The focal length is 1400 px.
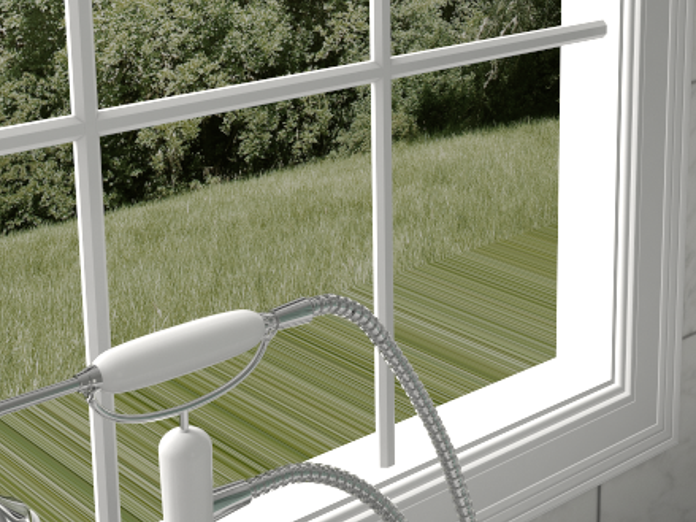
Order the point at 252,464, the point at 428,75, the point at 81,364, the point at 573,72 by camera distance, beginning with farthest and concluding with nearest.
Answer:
the point at 428,75
the point at 81,364
the point at 252,464
the point at 573,72

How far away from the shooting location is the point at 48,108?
7029mm

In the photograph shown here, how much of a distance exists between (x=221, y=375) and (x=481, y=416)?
5679mm

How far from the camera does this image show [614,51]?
184cm

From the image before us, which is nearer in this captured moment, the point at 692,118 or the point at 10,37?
the point at 692,118

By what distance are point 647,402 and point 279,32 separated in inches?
236

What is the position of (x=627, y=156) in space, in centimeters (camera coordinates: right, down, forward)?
(38, -14, 188)

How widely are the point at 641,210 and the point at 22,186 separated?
5510 mm

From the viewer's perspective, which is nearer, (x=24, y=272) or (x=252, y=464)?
(x=252, y=464)

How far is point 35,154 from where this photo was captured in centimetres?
705

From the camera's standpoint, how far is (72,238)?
732 cm

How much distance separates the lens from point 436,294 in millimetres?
8504

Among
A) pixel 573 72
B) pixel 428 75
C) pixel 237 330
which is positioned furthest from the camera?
pixel 428 75

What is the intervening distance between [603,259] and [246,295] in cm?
626

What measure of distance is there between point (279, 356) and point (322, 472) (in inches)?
248

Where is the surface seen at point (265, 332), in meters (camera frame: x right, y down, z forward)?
(-0.08, 0.07, 1.34)

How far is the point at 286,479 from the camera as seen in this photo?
1.41 metres

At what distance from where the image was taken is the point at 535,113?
931 centimetres

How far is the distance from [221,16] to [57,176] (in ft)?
4.02

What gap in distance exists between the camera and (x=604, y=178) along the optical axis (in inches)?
75.2

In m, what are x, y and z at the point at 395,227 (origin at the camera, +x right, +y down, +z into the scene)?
(0.30, -0.21, 8.75)

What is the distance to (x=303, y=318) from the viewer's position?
137cm

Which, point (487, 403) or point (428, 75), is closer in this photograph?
point (487, 403)
